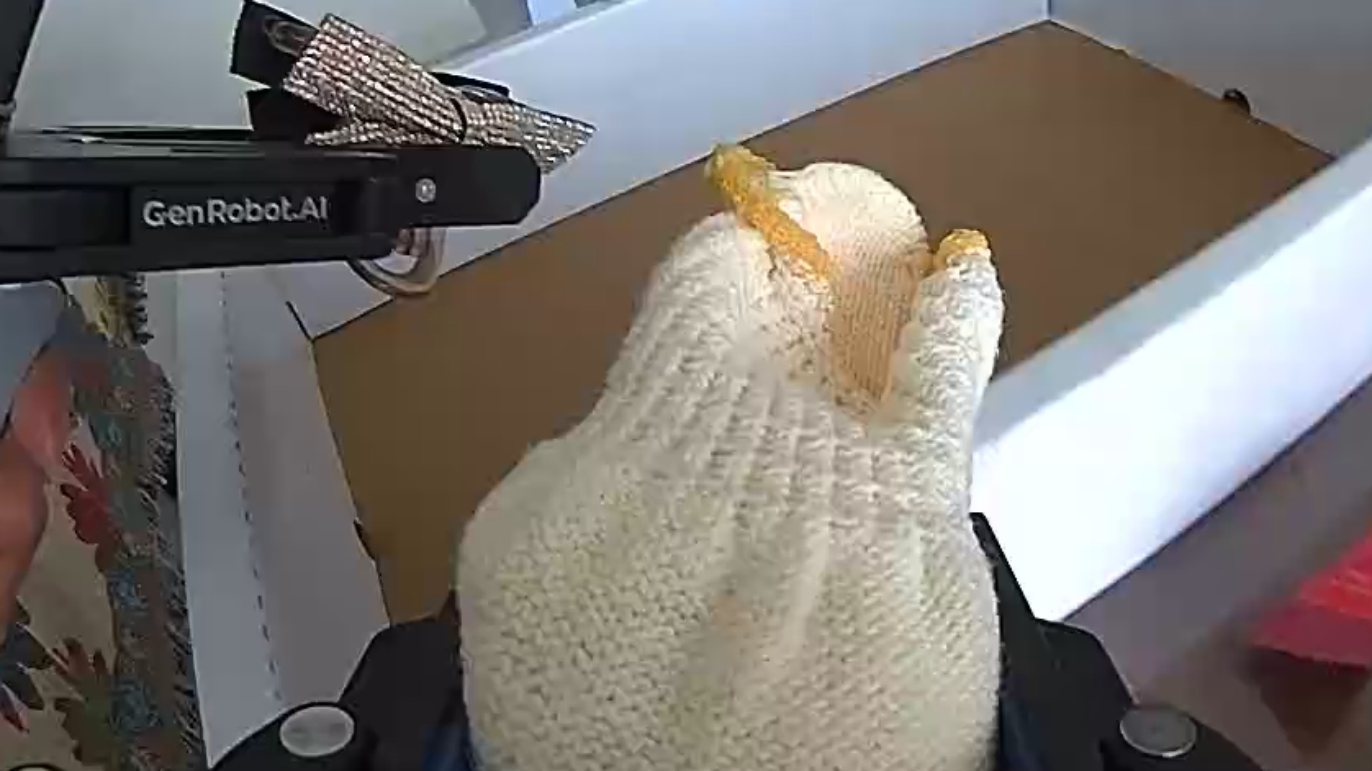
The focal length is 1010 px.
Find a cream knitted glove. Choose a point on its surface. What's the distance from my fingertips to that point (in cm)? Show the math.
Where the fingertips would meet: pixel (737, 557), depth ≈ 12.9 cm
Cream knitted glove: pixel (732, 637), depth ≈ 8.3 cm
Ahead = object depth − fingertip depth = 8.3 − 12.9 = -4.6 cm
Right of the fingertips ≈ -0.1 cm
Down from the fingertips ≈ -0.6 cm
Straight-line distance = √(ahead² + right² + down²) = √((-4.6)² + (-0.1)² + (-0.6)²) = 4.6 cm
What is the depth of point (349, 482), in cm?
37.3
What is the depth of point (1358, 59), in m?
0.385
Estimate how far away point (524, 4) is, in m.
2.558
